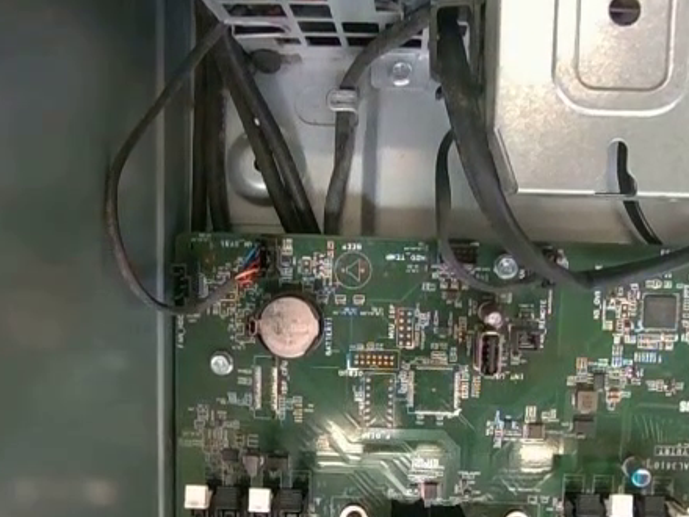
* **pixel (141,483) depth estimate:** 20 centimetres
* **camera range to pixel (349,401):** 21 centimetres
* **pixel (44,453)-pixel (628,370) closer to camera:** Pixel (44,453)
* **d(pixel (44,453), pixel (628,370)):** 18 centimetres
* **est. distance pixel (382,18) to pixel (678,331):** 14 centimetres
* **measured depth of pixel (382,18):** 18 centimetres
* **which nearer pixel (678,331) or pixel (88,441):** Pixel (88,441)
